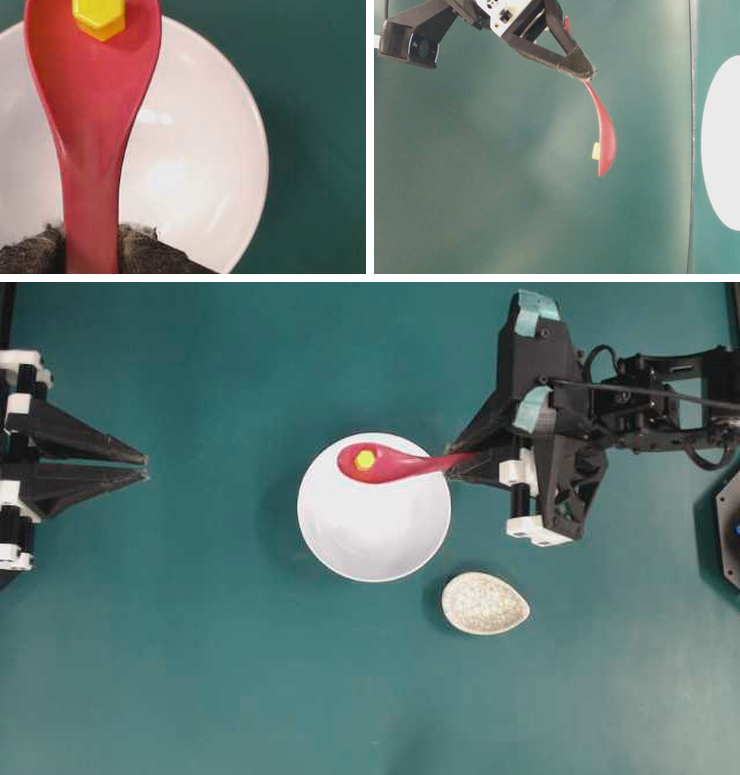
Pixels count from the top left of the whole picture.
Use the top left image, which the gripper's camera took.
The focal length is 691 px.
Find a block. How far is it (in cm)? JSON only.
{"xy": [100, 6], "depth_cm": 16.4}
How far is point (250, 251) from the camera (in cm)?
36.5
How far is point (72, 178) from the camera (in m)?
0.16
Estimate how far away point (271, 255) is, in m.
0.36
